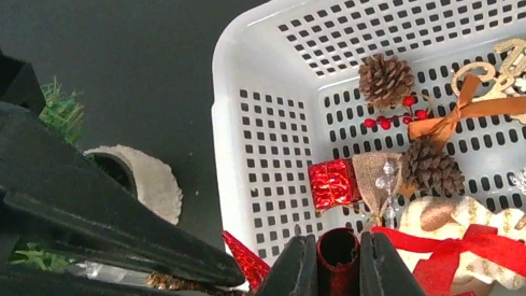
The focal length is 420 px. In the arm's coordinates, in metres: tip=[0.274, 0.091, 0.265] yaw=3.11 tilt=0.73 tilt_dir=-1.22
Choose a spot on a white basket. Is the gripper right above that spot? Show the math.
White basket: at (266, 65)
Where the gripper would land: (338, 255)
Gap right in the image ≈ -0.117 m
Gap up in the image ≈ 0.115 m
Image right, in the arm's axes = (cos(yaw), sin(yaw)) = (cos(3.11), sin(3.11)) = (-1.000, 0.032)
Image up, in the arm's axes = (-sin(yaw), cos(yaw)) = (-0.032, -1.000)
Move = gap right × image right + gap up × image up = -0.117 × (-1.000, 0.032) + 0.115 × (-0.032, -1.000) = (0.113, -0.119) m
New position = tip + move = (0.274, 0.091) + (0.113, -0.119) = (0.387, -0.028) m
Length of the move = √(0.113² + (-0.119)²) = 0.164 m
Lined up (within 0.02 m)? 0.164 ≥ 0.02, so no
